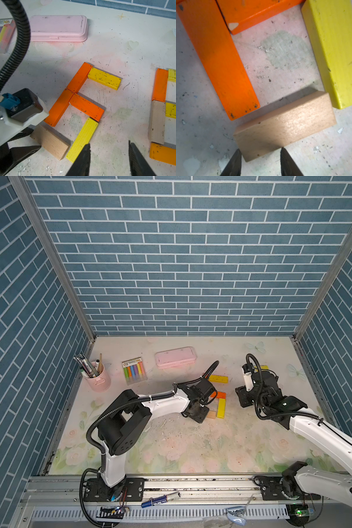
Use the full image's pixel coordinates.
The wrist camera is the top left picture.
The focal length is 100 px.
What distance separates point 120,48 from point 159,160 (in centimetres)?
29.8

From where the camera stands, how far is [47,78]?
32.9 cm

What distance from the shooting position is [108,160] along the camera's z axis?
0.683ft

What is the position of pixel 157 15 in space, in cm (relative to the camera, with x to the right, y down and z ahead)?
(27.9, -27.1, 35.8)

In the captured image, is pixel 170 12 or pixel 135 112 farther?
pixel 170 12

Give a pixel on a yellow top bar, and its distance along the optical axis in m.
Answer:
[104,78], 0.271 m

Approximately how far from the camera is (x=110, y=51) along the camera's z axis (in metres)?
0.321

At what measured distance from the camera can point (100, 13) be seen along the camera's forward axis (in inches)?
15.87

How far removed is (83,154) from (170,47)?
0.380m

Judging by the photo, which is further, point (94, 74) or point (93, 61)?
point (93, 61)

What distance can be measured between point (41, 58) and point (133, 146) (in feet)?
1.209

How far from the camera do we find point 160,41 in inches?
11.64

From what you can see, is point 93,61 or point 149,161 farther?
point 93,61

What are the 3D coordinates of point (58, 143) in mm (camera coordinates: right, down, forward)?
(-63, 117, 235)

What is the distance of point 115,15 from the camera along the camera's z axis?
1.256 feet

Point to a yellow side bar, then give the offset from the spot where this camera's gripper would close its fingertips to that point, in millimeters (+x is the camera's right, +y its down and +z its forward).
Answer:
(82, 138), offset (-30, 53, 134)

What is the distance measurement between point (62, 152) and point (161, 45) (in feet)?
1.323

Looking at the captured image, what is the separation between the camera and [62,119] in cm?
26.9

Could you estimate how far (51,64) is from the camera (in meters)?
0.349
